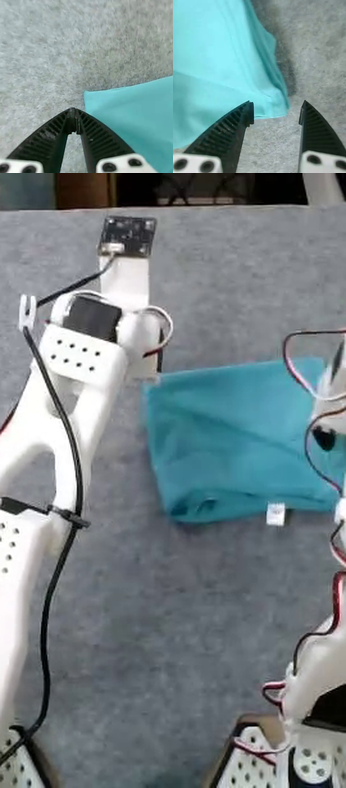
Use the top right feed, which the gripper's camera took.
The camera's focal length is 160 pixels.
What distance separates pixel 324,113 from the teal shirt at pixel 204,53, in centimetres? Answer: 14.3 centimeters
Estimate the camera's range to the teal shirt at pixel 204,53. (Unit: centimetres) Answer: 15.4 centimeters
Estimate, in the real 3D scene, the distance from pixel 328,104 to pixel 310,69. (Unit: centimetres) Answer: 4.8 centimeters
